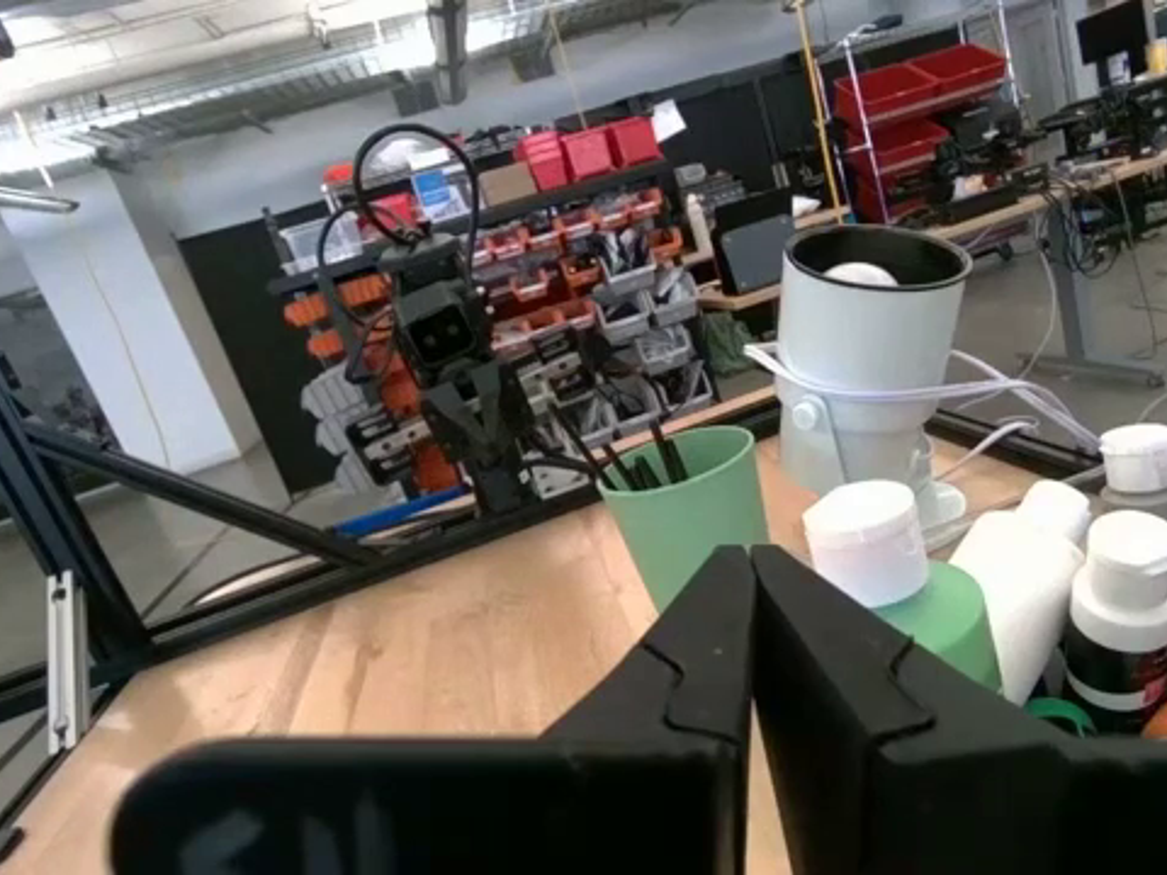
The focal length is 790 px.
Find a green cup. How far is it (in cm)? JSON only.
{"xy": [698, 514], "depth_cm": 38.9}
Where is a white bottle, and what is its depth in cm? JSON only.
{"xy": [1126, 599], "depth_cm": 26.7}
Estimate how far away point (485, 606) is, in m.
0.614
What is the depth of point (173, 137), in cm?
449.5
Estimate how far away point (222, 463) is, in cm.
463.9
